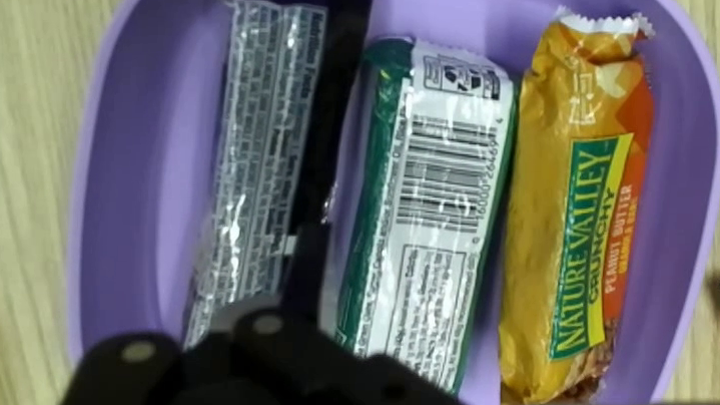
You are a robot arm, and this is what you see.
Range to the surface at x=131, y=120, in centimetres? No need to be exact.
Estimated at 21 centimetres.
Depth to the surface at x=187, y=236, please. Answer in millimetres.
It's 234 millimetres away.
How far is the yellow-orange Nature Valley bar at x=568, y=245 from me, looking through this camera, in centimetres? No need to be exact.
Maybe 20 centimetres.
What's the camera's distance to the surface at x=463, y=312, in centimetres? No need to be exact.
Depth: 22 centimetres.
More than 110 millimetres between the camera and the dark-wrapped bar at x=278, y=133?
Yes
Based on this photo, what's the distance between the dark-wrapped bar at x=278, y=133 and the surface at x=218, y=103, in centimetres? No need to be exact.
roughly 2 centimetres
